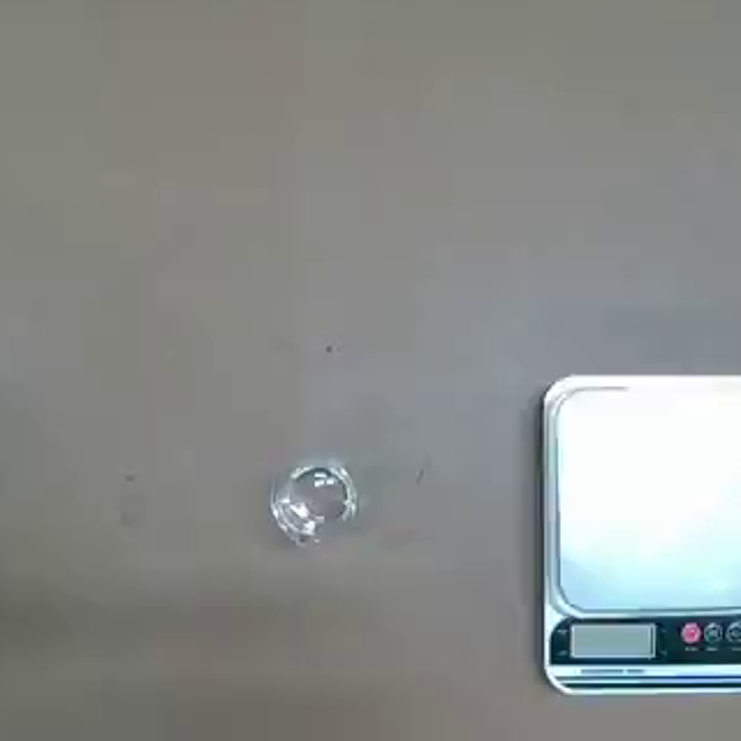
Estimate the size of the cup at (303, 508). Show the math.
Actual size: about 5.6 cm
Edges: (279, 526), (348, 476)
Size in pixels = sqrt((348 - 279)^2 + (526 - 476)^2) = 85 px
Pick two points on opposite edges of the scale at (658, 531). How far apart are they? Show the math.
Actual size: about 20.2 cm
Edges: (658, 376), (658, 693)
Size in pixels = 693 - 376 = 317 px
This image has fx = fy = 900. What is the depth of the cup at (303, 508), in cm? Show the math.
Distance = focal length * actual size / size in pixels = 900 * 5.6 / 85 = 59.3 cm
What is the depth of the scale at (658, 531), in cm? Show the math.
Distance = focal length * actual size / size in pixels = 900 * 20.2 / 317 = 57.4 cm
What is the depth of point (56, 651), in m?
0.59
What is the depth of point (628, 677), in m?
0.57
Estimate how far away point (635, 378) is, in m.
0.56
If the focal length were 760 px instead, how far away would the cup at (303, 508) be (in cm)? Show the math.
Distance = focal length * actual size / size in pixels = 760 * 5.6 / 85 = 50.1 cm
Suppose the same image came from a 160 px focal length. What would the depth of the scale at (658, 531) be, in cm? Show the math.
Distance = focal length * actual size / size in pixels = 160 * 20.2 / 317 = 10.2 cm
